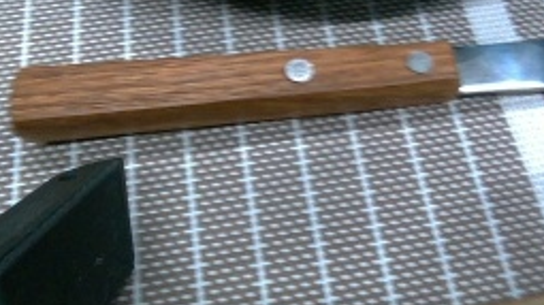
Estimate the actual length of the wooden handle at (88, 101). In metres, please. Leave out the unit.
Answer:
0.098
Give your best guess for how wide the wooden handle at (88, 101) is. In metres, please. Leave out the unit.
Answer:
0.015
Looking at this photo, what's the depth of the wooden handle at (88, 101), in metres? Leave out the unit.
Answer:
0.099
